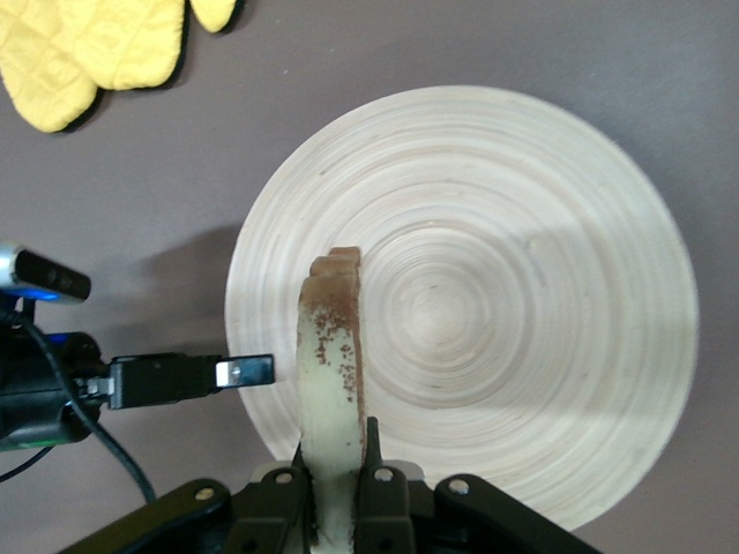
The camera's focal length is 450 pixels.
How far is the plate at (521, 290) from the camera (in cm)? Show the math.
Real size ~ 29.7 cm
Opposite edges: (238, 237), (698, 349)
Size in the image = sqrt((698 - 238)**2 + (349 - 237)**2) = 473 px
Depth = focal length * real size / size in the image = 450 * 29.7 / 473 = 28.3 cm
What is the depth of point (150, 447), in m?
0.414
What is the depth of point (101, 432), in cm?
25.3
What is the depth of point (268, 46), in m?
0.340
